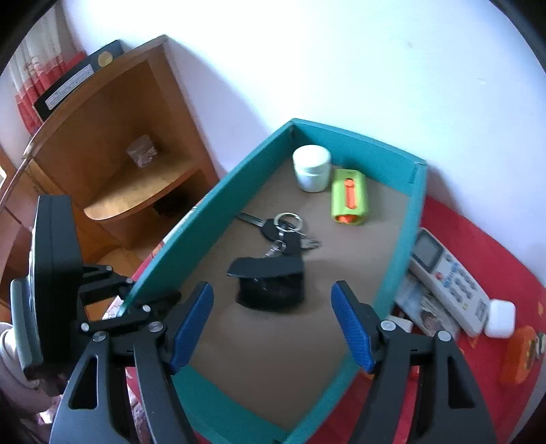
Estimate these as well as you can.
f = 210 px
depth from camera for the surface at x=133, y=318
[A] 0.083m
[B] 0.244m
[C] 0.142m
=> C
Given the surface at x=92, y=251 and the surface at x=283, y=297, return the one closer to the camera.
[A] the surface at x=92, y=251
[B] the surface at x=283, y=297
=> B
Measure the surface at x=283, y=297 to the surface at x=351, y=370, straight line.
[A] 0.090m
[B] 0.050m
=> A
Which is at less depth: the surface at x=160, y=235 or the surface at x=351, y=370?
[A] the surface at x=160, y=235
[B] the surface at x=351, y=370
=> B
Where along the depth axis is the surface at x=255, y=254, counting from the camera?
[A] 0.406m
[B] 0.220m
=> B
